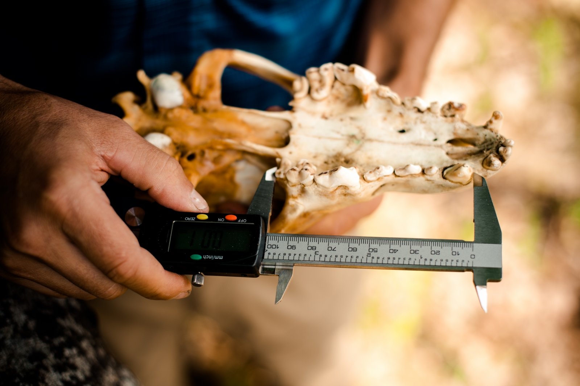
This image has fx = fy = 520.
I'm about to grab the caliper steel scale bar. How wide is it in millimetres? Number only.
14
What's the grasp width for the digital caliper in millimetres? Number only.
65
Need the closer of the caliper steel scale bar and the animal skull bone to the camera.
caliper steel scale bar
